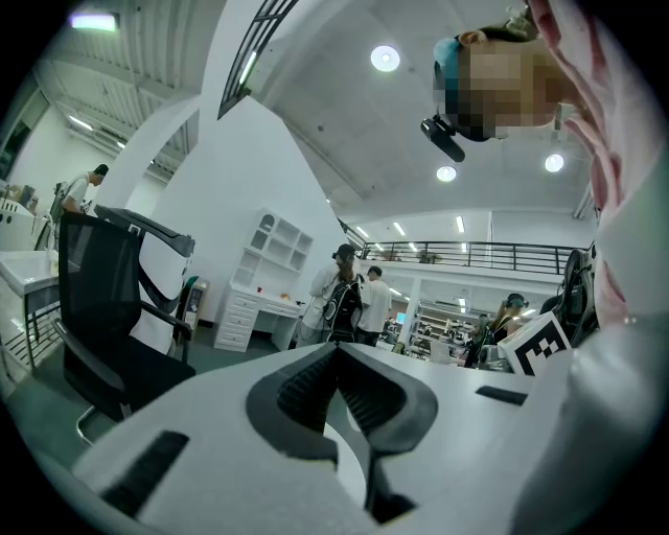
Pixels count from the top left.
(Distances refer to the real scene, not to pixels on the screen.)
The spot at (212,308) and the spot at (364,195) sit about 6.90 metres from each other.
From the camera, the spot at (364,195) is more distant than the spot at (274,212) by 4.61 metres.
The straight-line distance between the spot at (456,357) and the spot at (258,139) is 6.06 metres.
